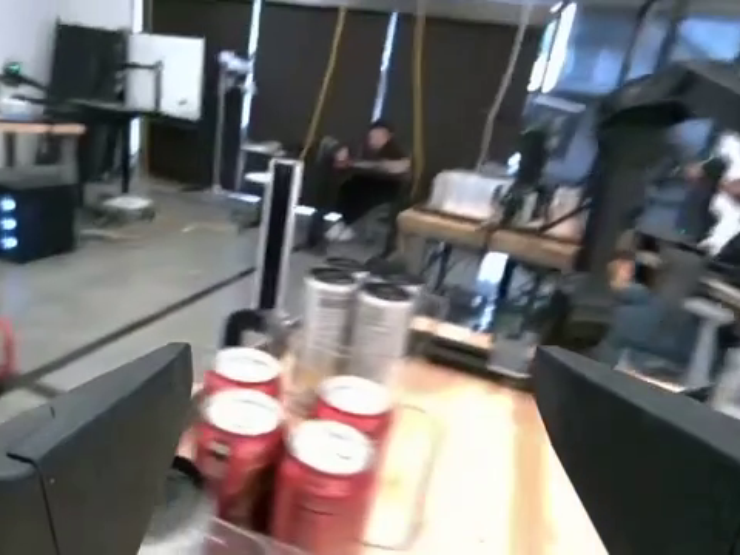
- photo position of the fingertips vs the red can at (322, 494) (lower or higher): higher
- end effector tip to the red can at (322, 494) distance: 221 millimeters
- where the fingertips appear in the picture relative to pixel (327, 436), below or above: above
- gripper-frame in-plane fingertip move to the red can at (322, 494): 8 millimeters left, 168 millimeters down
